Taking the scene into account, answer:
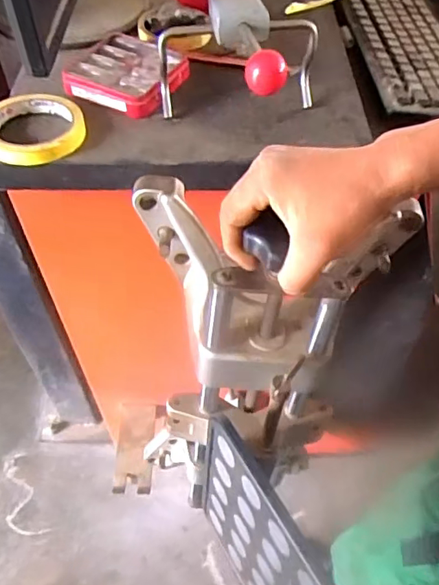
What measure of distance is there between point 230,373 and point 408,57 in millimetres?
436

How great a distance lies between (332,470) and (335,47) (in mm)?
973

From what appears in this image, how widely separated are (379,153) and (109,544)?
1.114m

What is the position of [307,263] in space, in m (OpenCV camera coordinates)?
(0.057, -0.019, 0.332)

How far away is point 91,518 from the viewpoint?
1.202 meters

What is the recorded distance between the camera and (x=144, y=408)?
0.976 meters

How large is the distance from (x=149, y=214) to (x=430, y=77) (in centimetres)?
38.2

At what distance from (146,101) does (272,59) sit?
0.608 feet

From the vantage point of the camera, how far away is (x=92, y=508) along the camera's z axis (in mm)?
1215

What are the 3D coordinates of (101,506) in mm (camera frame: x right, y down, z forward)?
(-279, 506, 1215)

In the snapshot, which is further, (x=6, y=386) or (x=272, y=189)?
(x=6, y=386)

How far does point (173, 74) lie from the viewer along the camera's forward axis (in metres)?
0.554

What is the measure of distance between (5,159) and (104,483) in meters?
0.960

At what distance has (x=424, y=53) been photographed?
0.622m

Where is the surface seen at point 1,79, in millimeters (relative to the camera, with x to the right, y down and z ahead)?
(-298, -291, 709)

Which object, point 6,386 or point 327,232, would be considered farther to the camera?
point 6,386

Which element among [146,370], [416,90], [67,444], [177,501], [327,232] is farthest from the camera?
[67,444]

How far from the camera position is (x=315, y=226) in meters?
0.327

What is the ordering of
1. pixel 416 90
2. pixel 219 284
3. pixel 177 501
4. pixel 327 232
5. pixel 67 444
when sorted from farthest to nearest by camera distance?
pixel 67 444, pixel 177 501, pixel 416 90, pixel 219 284, pixel 327 232

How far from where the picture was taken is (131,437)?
93.4 cm

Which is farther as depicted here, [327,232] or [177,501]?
[177,501]

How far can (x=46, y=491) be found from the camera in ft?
4.086

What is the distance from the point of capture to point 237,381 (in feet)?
1.539
